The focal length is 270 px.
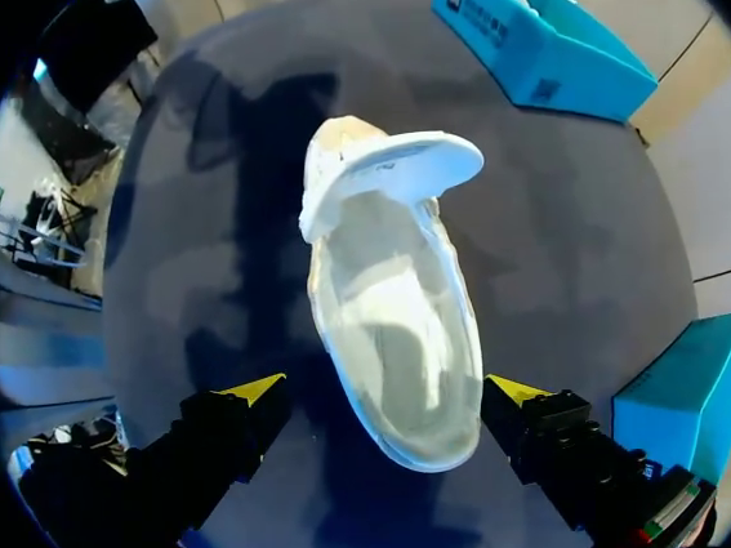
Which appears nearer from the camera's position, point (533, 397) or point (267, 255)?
point (533, 397)

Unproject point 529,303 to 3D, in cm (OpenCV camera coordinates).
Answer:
(16.0, 2.9, 23.1)

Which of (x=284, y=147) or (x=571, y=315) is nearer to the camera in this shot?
(x=571, y=315)

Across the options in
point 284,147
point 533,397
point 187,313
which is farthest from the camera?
point 284,147

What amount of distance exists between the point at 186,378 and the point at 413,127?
379 millimetres

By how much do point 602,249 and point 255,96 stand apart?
508 millimetres

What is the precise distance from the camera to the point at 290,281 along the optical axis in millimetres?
248

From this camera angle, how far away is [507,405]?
0.077 m

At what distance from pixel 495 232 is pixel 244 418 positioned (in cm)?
26.0

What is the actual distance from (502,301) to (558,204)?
5.75 inches

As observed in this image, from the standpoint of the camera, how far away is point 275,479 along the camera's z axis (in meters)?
0.207

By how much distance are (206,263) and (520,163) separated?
37.1 cm

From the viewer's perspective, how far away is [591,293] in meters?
0.228

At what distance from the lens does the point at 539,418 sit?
0.194 feet

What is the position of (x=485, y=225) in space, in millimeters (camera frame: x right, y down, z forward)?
(119, -50, 250)

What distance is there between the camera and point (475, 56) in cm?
31.4

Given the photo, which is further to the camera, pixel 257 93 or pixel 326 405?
pixel 257 93

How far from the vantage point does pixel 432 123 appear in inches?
11.05

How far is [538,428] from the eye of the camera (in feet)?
0.188

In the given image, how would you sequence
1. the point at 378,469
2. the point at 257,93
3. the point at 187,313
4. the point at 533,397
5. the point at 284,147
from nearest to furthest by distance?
the point at 533,397 → the point at 378,469 → the point at 187,313 → the point at 284,147 → the point at 257,93

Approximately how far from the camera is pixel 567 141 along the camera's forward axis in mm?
272

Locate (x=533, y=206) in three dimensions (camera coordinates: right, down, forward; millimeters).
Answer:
(183, -76, 252)

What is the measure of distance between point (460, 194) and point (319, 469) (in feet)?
1.017
